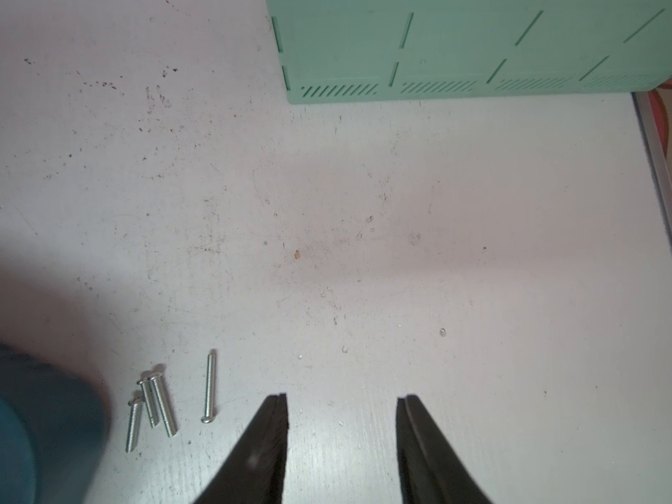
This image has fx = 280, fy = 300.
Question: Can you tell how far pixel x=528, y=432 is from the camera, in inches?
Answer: 8.4 inches

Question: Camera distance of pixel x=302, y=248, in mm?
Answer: 226 millimeters

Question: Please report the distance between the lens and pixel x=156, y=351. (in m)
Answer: 0.214 meters

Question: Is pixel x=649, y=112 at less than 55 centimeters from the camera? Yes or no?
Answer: yes

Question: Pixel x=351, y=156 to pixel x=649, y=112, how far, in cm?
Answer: 28.3 centimeters

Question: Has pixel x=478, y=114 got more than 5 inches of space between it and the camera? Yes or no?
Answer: yes

